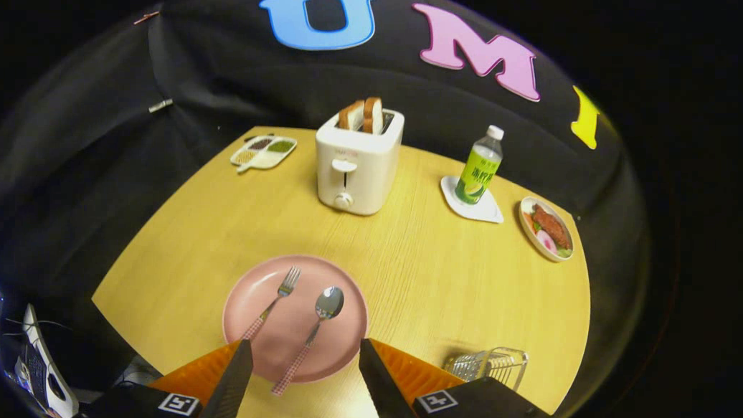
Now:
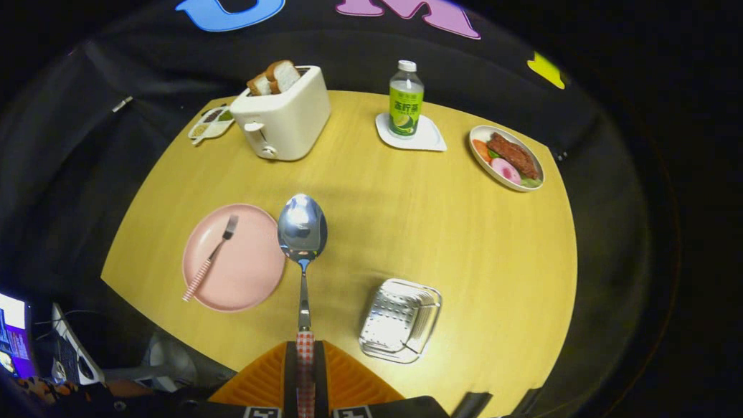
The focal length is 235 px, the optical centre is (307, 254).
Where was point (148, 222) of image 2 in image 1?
[169, 250]
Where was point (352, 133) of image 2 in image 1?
[418, 194]
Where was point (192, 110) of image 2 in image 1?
[231, 133]
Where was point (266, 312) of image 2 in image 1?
[330, 384]
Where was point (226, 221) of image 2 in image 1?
[286, 273]
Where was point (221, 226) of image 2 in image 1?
[280, 277]
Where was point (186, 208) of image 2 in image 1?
[224, 244]
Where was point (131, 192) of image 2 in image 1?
[144, 208]
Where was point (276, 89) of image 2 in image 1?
[369, 128]
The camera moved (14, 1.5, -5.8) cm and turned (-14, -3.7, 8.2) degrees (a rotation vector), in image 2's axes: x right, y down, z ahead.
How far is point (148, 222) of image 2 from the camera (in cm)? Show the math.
Match in image 1: (169, 250)
Lens distortion: too large to triangulate
Depth ~ 50.2 cm
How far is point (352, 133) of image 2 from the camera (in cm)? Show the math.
Match in image 1: (418, 194)
Lens distortion: too large to triangulate
Depth ~ 44.1 cm
